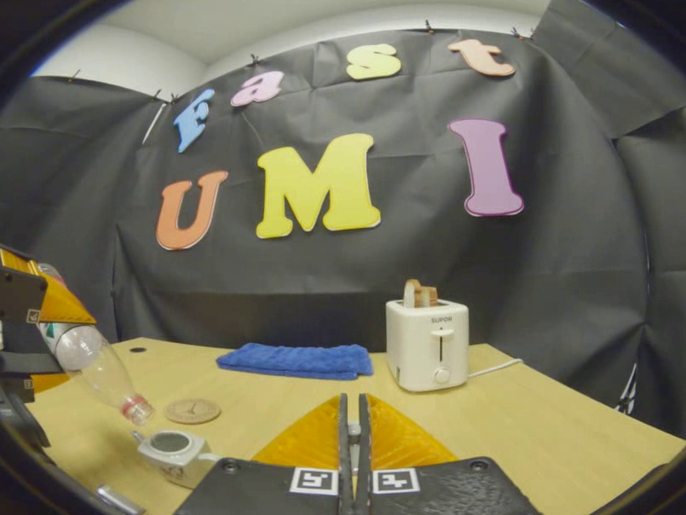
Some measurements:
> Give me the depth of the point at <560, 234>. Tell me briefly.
The depth is 503 mm.
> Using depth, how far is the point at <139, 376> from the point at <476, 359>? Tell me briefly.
The distance is about 773 mm.
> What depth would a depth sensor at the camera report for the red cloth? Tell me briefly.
There isn't a red cloth in this view.
